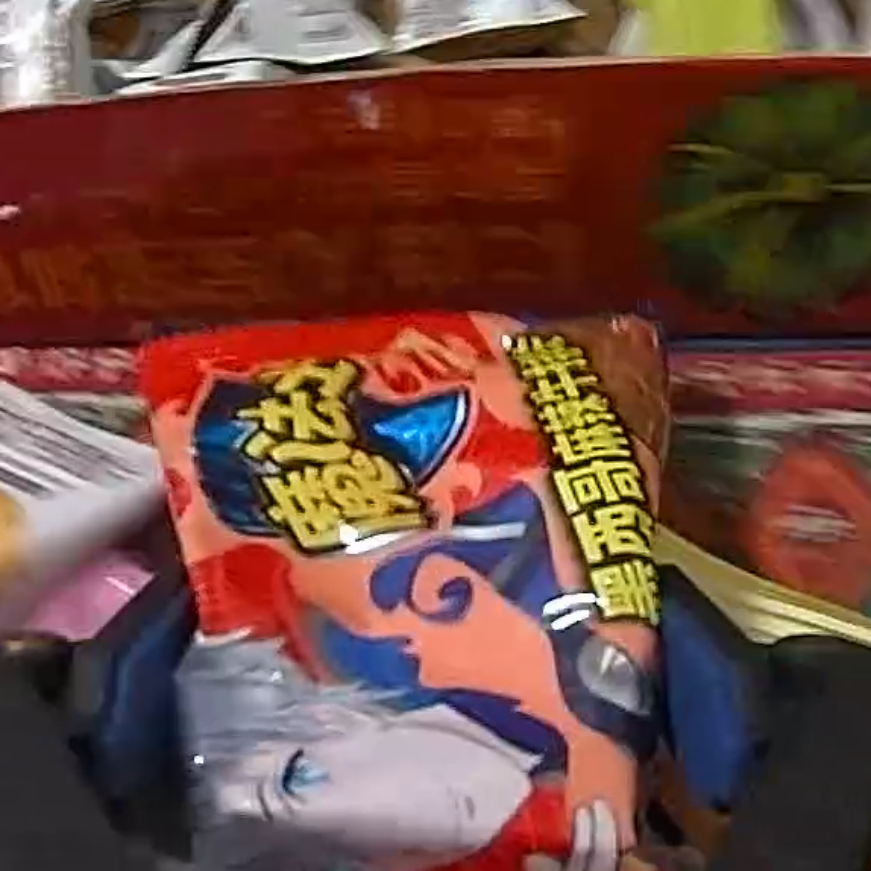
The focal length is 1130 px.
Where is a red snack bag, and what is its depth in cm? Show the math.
Pixel: (415, 507)
Edge pixels: (198, 612), (657, 607)
Apparent size = √((657 − 198)² + (612 − 607)²) = 459 px
True size ≈ 5.2 cm
Depth = focal length × true size / apparent size = 1130 × 5.2 / 459 = 12.8 cm
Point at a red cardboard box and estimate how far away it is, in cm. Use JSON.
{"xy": [785, 193], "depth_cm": 22.0}
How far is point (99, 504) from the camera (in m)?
0.197
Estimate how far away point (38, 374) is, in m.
0.273
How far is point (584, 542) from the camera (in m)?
0.131
